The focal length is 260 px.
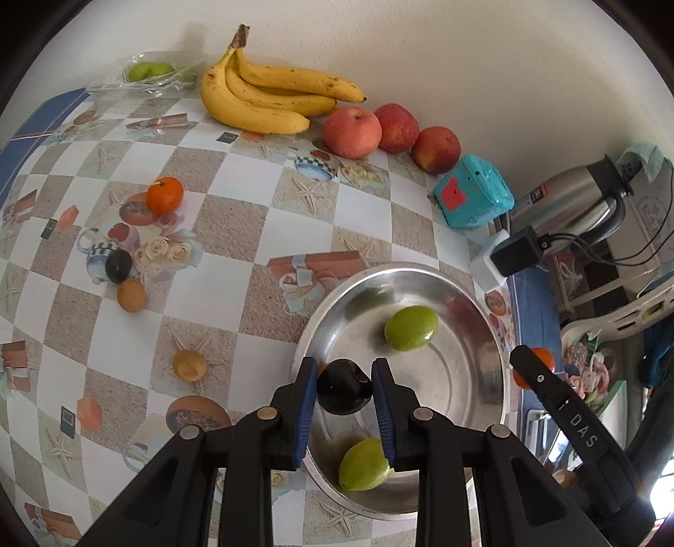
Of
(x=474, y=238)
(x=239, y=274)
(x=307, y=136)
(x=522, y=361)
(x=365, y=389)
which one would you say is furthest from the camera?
(x=474, y=238)

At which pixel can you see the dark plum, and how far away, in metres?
(343, 391), 0.110 metres

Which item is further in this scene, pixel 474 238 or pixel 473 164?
pixel 474 238

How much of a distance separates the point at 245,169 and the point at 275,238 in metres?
0.089

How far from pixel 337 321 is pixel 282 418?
13.4cm

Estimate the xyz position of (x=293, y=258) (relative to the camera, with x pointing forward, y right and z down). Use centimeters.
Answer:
(22.3, -4.2, -3.3)

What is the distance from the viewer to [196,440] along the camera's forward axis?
6.0 cm

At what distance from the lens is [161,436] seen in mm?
137

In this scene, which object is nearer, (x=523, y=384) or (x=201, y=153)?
(x=523, y=384)

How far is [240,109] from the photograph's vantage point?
0.225 metres

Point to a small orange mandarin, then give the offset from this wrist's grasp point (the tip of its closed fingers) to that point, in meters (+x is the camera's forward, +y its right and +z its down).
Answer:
[164,195], offset (0.039, -0.150, -0.121)

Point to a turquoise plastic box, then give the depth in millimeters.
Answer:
(474, 198), 270 millimeters

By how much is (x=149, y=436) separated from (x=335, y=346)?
171 millimetres

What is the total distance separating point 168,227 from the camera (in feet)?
0.621

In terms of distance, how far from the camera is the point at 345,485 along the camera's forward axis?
0.147 m

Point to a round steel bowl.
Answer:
[485, 312]

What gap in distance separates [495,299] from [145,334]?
1.312 ft

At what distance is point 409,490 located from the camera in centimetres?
18.1

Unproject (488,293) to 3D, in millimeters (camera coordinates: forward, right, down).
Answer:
(314, 202, -4)

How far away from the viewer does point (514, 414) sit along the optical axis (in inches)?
10.41

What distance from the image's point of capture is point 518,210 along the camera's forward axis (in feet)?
1.196
